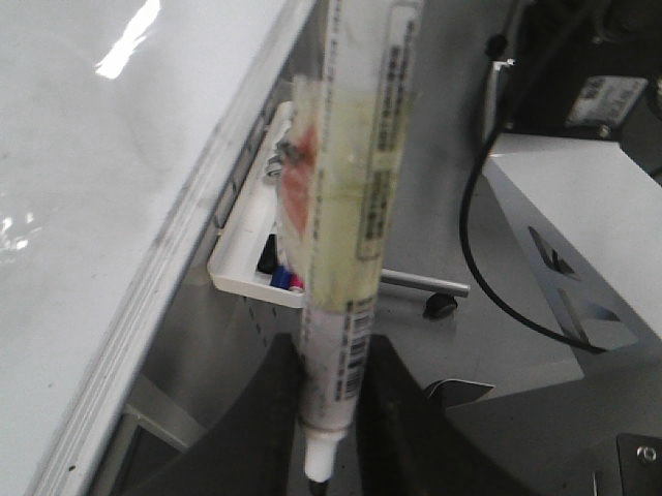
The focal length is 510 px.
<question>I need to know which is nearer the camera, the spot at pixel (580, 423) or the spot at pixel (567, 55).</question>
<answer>spot at pixel (567, 55)</answer>
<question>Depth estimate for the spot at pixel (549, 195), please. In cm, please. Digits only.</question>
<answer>40.4</answer>
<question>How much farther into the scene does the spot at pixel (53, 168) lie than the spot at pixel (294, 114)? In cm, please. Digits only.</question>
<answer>12.5</answer>
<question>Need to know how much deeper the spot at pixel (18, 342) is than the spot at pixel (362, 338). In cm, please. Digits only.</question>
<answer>9.3</answer>
